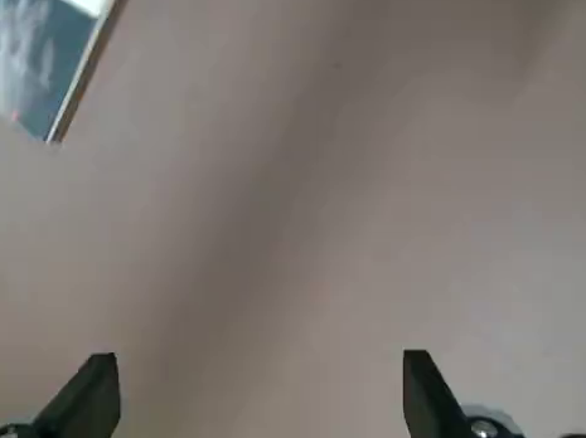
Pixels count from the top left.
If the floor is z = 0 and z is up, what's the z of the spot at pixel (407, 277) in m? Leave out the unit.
0.000
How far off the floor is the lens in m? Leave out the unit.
0.519
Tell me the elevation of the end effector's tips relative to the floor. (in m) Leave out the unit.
0.375
